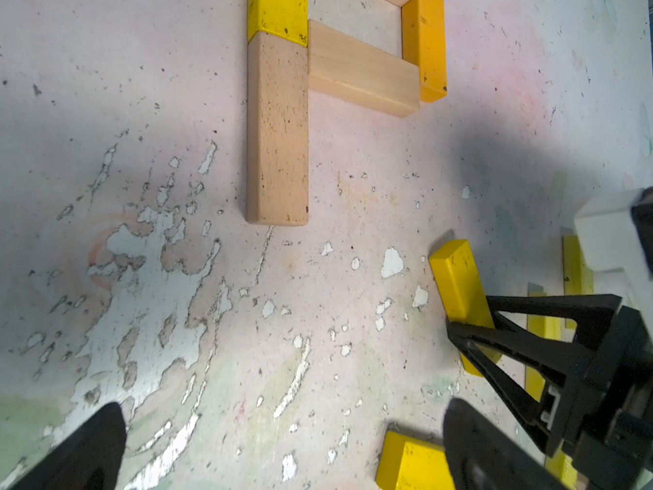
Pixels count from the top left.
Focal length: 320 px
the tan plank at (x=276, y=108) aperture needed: 3.1 cm
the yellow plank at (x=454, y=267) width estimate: 3.1 cm
